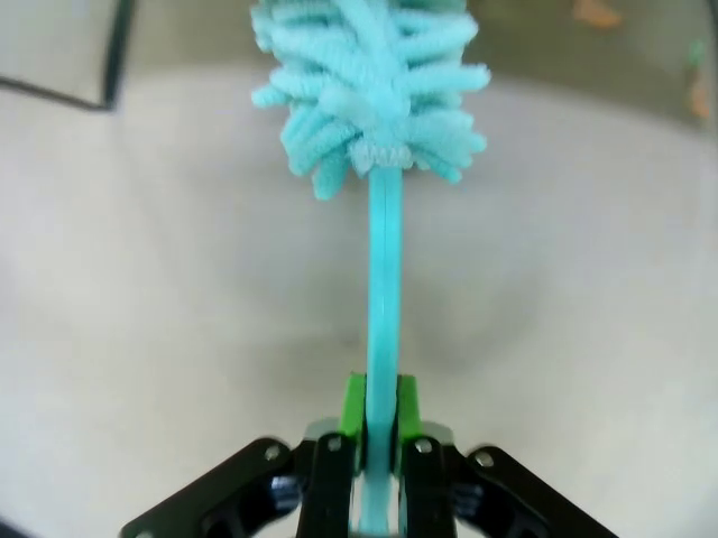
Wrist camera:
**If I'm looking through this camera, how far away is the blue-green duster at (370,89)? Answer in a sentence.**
The blue-green duster at (370,89) sits 5 inches from the camera.

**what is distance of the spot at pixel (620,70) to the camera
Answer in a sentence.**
The z-distance from the camera to the spot at pixel (620,70) is 6 inches.

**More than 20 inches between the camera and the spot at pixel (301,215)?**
no

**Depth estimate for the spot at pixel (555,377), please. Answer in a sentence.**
The camera is separated from the spot at pixel (555,377) by 8 inches.

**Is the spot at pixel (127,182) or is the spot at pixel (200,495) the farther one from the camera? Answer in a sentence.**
Checking the spot at pixel (127,182) against the spot at pixel (200,495), the farther from the camera turns out to be the spot at pixel (127,182).

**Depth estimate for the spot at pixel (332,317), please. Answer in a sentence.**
The photo places the spot at pixel (332,317) at a depth of 8 inches.

